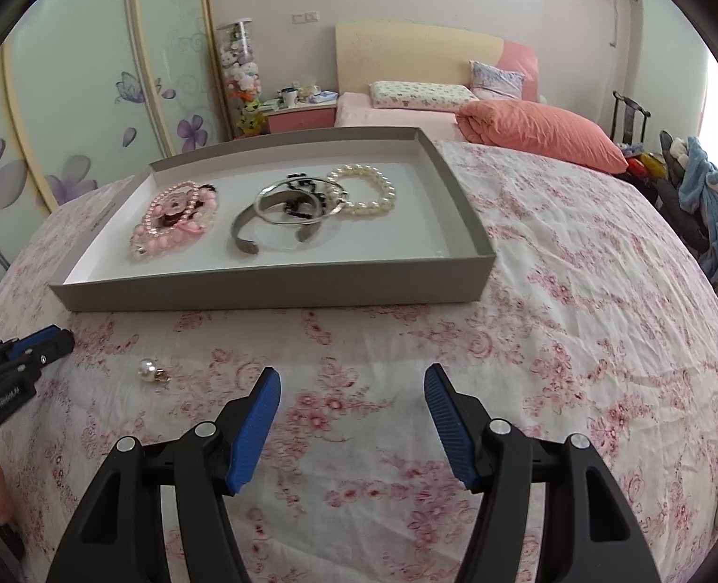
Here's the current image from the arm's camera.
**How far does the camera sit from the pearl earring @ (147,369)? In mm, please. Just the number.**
125

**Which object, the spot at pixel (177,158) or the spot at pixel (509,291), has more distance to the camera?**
spot at pixel (177,158)

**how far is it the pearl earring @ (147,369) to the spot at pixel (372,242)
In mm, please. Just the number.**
161

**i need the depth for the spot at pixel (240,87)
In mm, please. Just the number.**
1507

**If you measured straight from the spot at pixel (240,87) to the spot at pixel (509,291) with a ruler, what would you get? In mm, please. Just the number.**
2135

